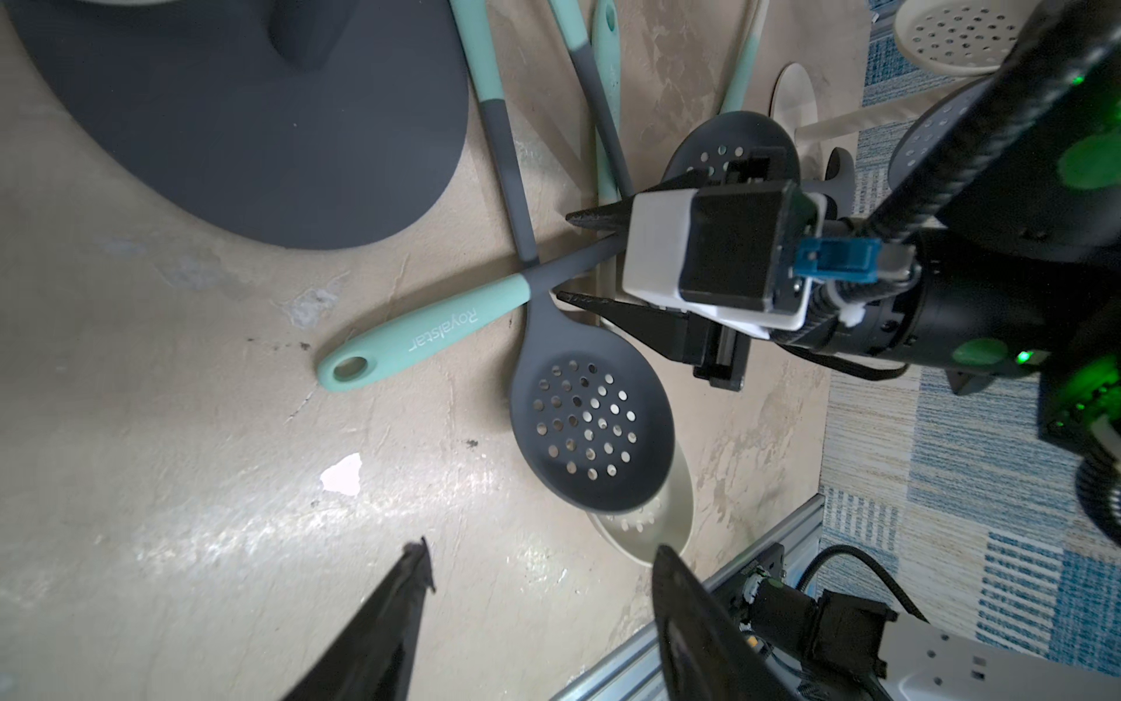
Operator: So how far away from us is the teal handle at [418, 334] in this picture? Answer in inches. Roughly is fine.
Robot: 7in.
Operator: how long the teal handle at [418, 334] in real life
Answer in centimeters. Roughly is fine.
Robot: 10cm.
